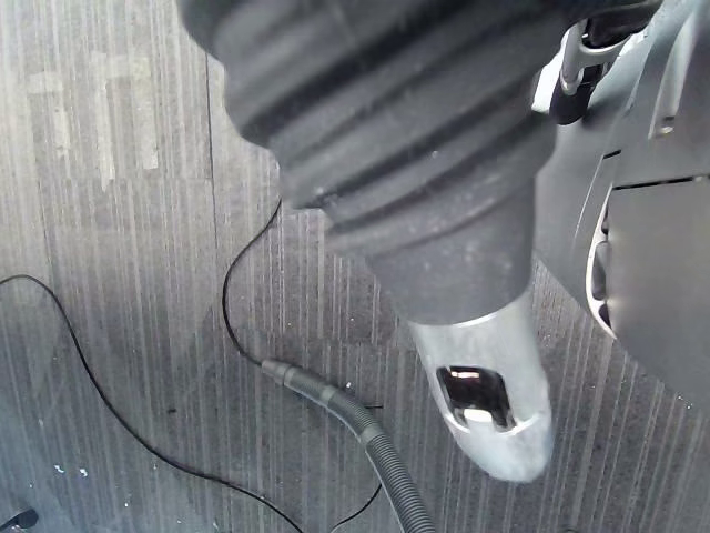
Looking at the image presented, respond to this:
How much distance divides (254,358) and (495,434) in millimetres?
722

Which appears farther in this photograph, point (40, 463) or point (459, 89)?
point (40, 463)

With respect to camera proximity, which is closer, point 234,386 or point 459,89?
point 459,89

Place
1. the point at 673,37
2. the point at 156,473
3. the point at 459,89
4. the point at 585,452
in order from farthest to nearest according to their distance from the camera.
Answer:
1. the point at 156,473
2. the point at 585,452
3. the point at 673,37
4. the point at 459,89

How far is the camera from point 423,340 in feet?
0.21

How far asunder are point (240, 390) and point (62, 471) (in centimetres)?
66.7

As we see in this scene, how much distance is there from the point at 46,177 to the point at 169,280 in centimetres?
36.6

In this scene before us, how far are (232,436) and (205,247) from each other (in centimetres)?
45.3

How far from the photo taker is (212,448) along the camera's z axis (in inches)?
32.33

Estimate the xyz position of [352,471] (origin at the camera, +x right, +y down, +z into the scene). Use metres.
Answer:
(0.014, 0.428, 0.755)

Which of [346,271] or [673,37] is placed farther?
[346,271]

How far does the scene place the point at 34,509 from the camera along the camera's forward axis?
1022 millimetres

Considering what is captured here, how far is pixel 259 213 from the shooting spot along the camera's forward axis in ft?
2.18

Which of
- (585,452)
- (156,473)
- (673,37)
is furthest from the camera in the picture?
(156,473)

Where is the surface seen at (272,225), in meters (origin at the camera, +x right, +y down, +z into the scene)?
(-0.146, -0.107, 0.665)

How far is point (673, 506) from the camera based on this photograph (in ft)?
2.07

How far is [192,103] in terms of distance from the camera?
2.113 feet

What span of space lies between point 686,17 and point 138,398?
1030 millimetres

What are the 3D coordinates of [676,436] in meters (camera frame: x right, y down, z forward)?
(0.605, 0.287, 0.606)

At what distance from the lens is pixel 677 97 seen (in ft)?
0.35

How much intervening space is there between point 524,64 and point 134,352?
0.95m

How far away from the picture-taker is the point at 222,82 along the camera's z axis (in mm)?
622

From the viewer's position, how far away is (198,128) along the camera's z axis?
0.65 m
